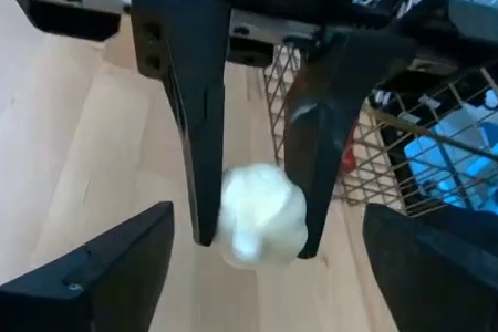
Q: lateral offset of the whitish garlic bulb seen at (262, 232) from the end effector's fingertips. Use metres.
left: 0.003
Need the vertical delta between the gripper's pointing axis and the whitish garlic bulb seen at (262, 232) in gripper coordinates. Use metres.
down: 0.006
